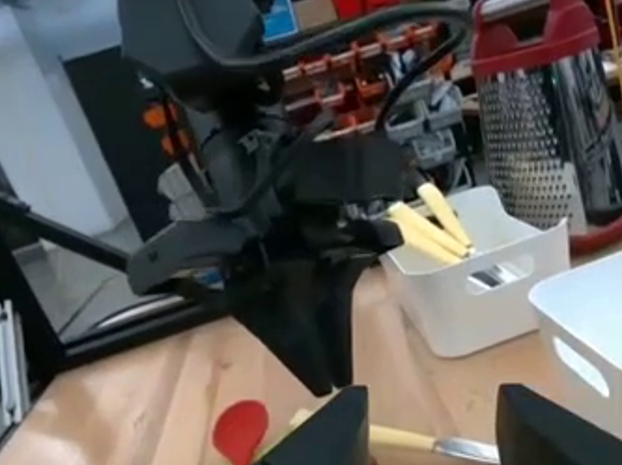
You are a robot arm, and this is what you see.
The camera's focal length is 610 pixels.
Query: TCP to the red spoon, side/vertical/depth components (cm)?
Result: 10.8 cm left, 18.5 cm down, 29.0 cm forward
